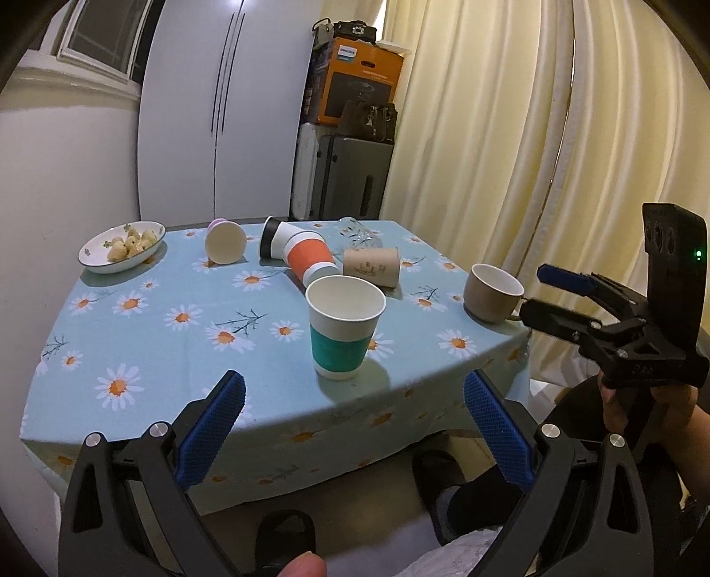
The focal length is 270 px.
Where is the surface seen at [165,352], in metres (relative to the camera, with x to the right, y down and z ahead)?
(-0.223, 0.064, 0.258)

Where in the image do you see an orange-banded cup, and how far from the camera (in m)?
[310, 260], 0.388 m

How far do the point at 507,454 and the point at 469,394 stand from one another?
38mm

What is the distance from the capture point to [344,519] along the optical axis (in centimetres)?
45.3

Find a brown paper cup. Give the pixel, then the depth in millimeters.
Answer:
[371,266], 424 millimeters

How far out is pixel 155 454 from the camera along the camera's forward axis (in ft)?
0.172

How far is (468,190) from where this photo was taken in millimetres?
1068

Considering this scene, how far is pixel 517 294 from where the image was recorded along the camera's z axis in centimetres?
38.0

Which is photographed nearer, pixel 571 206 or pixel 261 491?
pixel 261 491

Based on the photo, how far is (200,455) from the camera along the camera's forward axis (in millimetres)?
67

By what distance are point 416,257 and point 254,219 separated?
4.587ft

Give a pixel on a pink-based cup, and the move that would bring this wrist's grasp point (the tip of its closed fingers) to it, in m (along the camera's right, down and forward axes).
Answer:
(225, 242), offset (-0.222, -0.128, 0.291)

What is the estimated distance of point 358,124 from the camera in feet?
3.874

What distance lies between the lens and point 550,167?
0.694 m

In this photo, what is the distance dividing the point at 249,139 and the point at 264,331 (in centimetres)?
150.9

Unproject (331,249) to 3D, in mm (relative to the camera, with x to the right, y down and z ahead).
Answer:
(-51, -98, 553)

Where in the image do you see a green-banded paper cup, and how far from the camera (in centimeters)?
(344, 326), 23.0 centimeters

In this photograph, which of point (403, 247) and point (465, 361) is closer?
point (465, 361)

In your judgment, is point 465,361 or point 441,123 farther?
point 441,123

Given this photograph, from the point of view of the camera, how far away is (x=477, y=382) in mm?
99

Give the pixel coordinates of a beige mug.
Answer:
[493, 291]

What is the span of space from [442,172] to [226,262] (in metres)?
1.076

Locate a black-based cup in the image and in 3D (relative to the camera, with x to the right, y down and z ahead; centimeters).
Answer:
(273, 235), at (-14.0, -10.5, 43.8)
